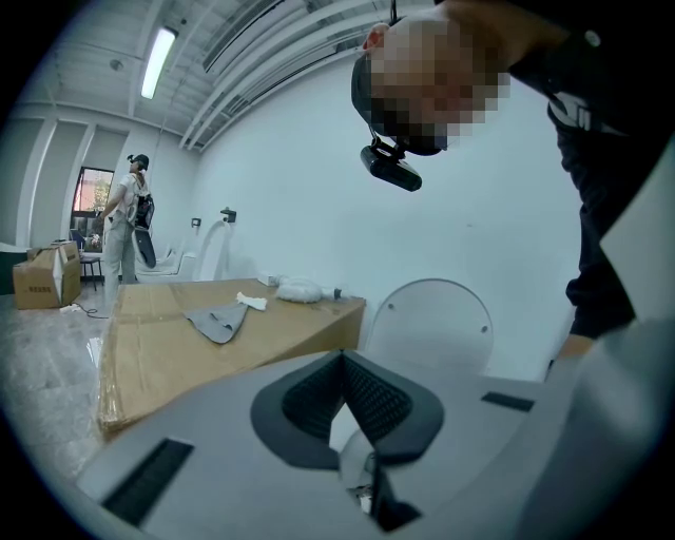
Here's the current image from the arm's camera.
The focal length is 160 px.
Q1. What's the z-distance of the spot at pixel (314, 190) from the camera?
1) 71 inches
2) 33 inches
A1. 2

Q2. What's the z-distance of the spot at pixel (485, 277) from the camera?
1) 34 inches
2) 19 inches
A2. 2

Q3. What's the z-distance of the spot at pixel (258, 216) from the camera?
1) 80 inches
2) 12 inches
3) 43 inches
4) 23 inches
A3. 3

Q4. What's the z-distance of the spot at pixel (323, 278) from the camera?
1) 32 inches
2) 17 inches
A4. 1

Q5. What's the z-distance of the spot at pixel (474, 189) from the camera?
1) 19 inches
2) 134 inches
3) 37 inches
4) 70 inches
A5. 1

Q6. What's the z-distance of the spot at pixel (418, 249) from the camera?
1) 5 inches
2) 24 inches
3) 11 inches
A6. 2

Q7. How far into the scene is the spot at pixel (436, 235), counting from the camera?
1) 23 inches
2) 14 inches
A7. 1

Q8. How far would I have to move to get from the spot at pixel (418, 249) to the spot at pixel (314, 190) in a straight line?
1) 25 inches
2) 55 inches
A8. 1

